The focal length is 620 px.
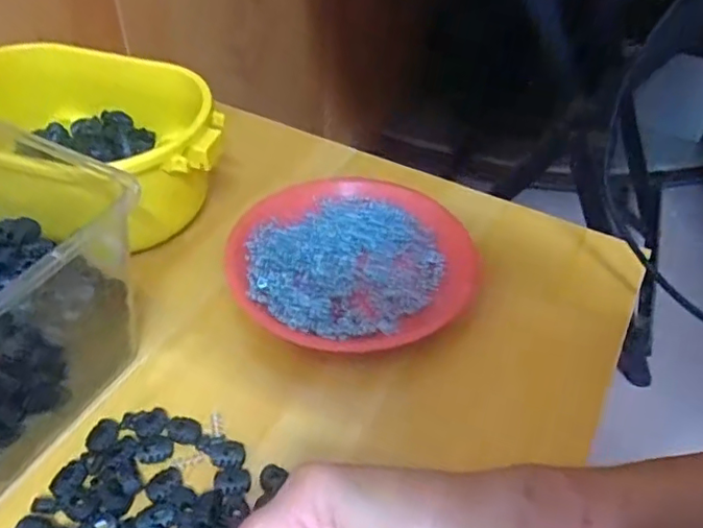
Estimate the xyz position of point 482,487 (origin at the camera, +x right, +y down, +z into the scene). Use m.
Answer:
(0.056, 0.095, 0.266)

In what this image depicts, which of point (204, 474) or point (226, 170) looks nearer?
point (204, 474)

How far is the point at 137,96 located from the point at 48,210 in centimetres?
15.3

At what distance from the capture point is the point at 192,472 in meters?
0.384

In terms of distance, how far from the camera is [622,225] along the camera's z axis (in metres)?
1.451

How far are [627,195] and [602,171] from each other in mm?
86

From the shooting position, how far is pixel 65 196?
1.500ft

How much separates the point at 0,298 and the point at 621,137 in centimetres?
133.5

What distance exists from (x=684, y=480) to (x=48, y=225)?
17.99 inches

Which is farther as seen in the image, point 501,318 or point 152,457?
point 501,318

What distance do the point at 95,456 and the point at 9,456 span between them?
1.85 inches

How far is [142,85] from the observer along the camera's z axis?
0.561 metres

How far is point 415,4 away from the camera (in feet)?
2.815

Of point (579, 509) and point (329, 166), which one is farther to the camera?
point (329, 166)

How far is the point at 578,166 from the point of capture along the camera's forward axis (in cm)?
139.6

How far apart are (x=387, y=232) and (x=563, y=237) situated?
160 millimetres

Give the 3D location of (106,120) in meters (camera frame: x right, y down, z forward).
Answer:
(-0.231, -0.136, 0.589)

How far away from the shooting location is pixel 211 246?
22.27 inches

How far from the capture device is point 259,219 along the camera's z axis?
1.719ft

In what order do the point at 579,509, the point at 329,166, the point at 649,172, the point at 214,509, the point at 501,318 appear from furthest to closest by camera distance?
1. the point at 649,172
2. the point at 329,166
3. the point at 501,318
4. the point at 214,509
5. the point at 579,509

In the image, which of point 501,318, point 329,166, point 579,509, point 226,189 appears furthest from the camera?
point 329,166

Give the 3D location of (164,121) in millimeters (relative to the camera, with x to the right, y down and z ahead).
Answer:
(-174, -133, 580)

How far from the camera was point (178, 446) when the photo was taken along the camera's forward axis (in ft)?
1.297
